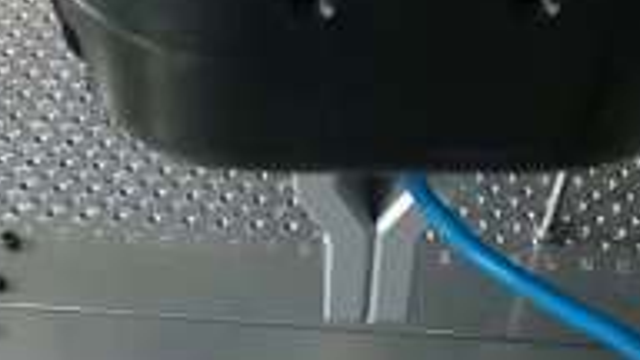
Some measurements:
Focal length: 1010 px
Query: Quick sanity check: the spot at (595, 305) more than 30 centimeters out from the camera? Write 1 for yes and 0 for no.
Result: 1
Query: What distance separates the spot at (298, 338) from the camera?
Result: about 53.2 centimeters
Query: Tell me the distance from the viewpoint to the spot at (25, 145).
Result: about 62.6 centimeters
Query: The spot at (595, 305) to the spot at (108, 138), how far?
Result: about 30.9 centimeters
Query: Find the depth of the spot at (351, 355).
Result: about 52.7 centimeters
Query: What's the camera depth reading for the spot at (45, 238)?
Result: about 57.3 centimeters
